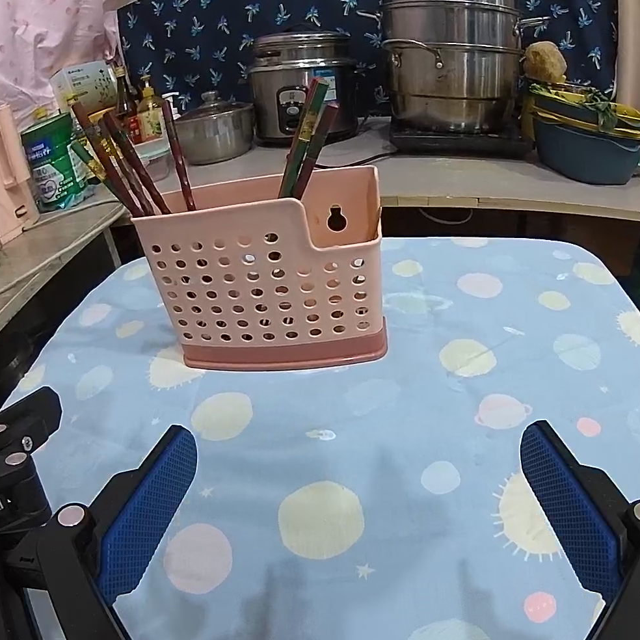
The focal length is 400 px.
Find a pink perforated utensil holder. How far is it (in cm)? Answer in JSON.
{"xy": [265, 283], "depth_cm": 28.7}
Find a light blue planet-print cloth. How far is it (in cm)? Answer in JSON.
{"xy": [358, 559], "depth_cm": 20.0}
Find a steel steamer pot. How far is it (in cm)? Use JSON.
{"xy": [453, 28], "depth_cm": 55.4}
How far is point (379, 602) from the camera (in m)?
0.178
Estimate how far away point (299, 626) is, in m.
0.168
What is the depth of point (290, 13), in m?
0.836
